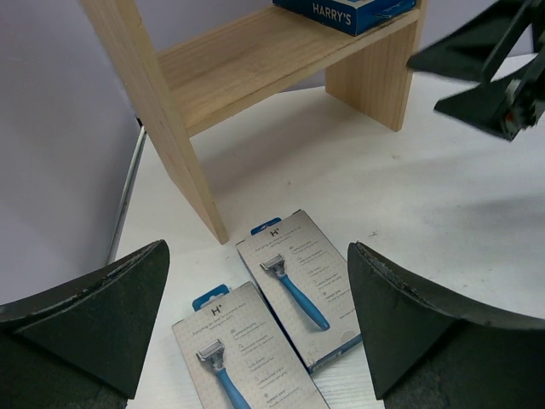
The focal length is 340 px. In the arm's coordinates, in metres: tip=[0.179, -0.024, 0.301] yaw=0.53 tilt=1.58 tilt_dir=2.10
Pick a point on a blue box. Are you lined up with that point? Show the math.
Blue box: at (352, 17)
Where the gripper would land if lowered vertically: (299, 383)
Offset right in the image: about 0.095 m
Offset up in the image: about 0.368 m
Image right, in the arm's axes = (cos(yaw), sin(yaw)) = (cos(0.53), sin(0.53)) = (0.863, 0.506)
Image up, in the arm's axes = (-sin(yaw), cos(yaw)) = (-0.506, 0.863)
Move = offset right * image right + offset up * image up = 0.095 * (0.863, 0.506) + 0.368 * (-0.506, 0.863) = (-0.104, 0.366) m
Target = tip + move = (0.179, -0.024) + (-0.104, 0.366) = (0.075, 0.342) m
Length of the move = sqrt((-0.104)^2 + 0.366^2) = 0.380 m
Lined up (within 0.02 m)? 0.380 >= 0.02, so no
